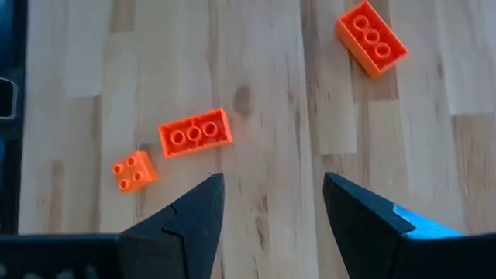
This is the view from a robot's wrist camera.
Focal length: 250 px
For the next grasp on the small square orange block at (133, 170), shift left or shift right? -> Left
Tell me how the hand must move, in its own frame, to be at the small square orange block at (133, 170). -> 126 mm left; 57 mm down; 119 mm forward
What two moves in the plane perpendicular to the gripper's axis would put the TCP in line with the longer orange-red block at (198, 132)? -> 64 mm left; 24 mm down
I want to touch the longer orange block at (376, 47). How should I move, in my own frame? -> 101 mm right; 54 mm up; 147 mm forward
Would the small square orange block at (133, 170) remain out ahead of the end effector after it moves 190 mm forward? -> No
